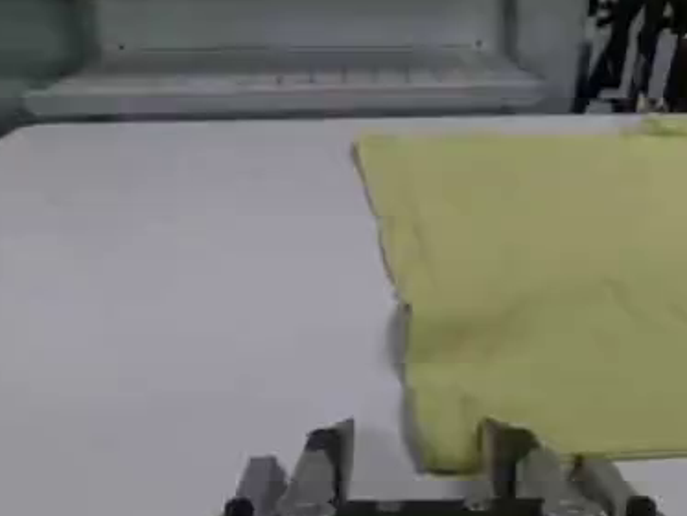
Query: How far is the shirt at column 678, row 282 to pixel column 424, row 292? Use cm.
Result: 14.3 cm
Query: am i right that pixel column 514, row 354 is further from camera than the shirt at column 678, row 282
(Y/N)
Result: N
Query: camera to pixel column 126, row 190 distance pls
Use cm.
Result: 47.7 cm
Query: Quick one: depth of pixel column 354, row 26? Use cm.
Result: 137.0 cm
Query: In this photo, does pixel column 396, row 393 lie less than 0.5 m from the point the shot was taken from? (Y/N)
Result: Y
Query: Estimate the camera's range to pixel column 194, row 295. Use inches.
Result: 13.0 in
